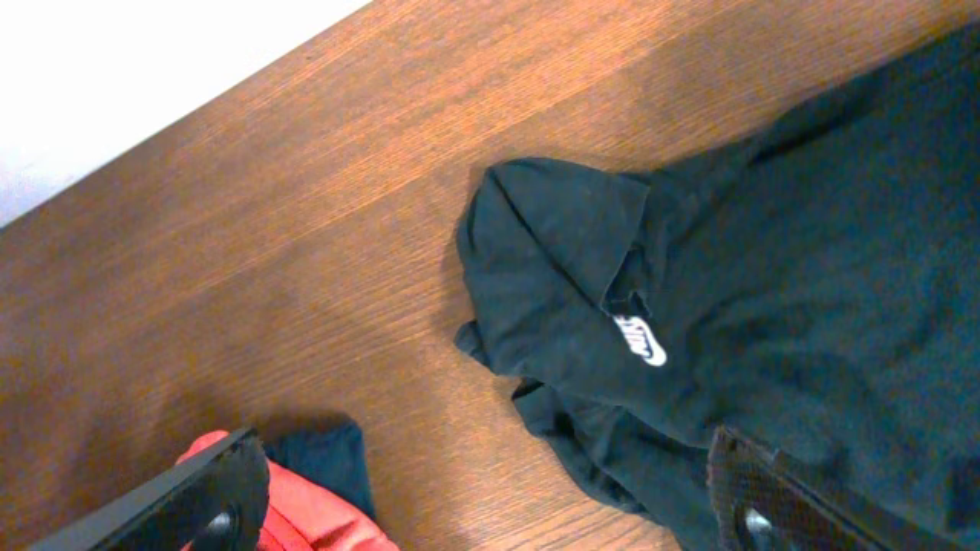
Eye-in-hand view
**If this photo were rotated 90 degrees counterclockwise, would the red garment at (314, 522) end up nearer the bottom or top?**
bottom

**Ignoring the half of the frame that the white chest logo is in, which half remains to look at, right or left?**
left

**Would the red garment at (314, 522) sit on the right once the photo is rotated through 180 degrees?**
yes

